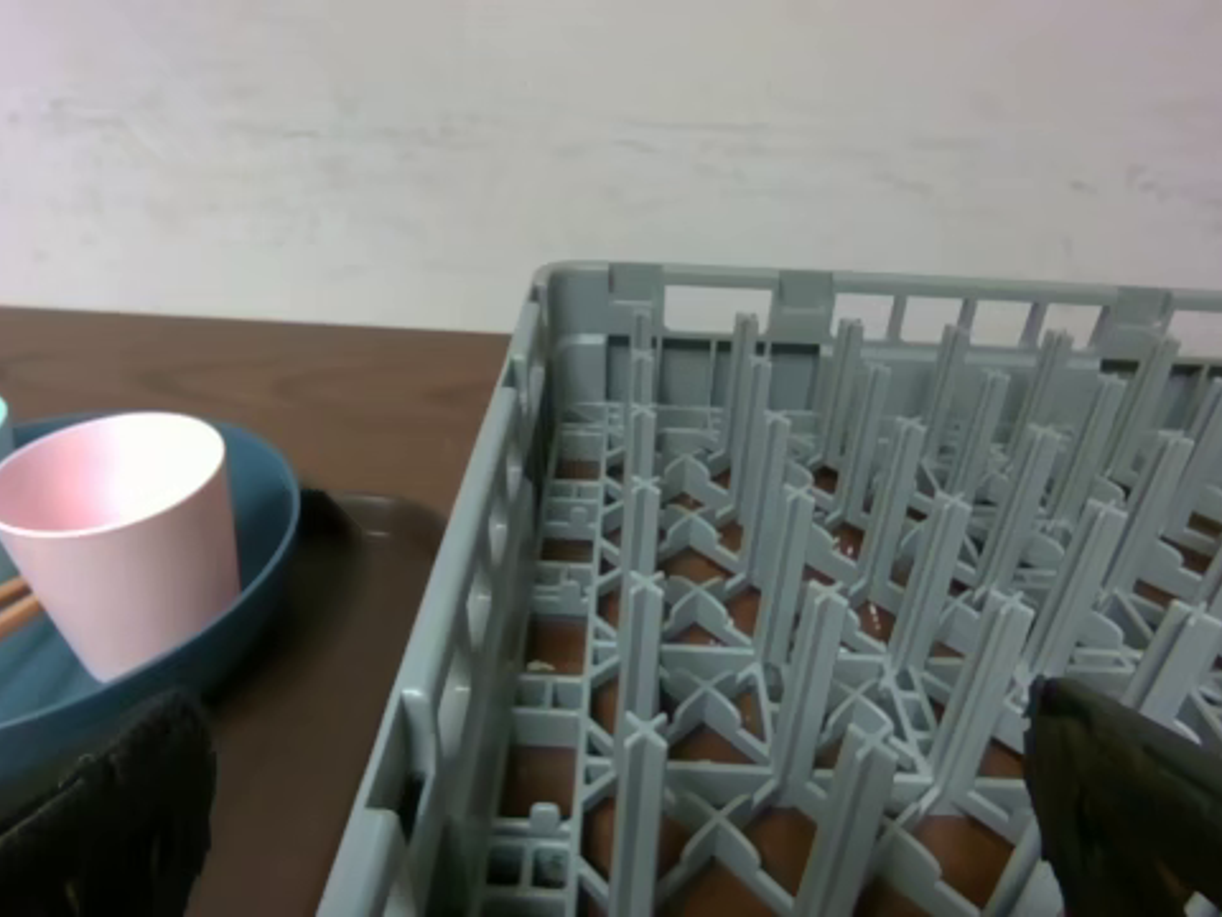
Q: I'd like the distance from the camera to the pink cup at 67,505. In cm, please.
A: The pink cup at 67,505 sits about 30 centimeters away.
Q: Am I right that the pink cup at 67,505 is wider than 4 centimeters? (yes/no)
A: yes
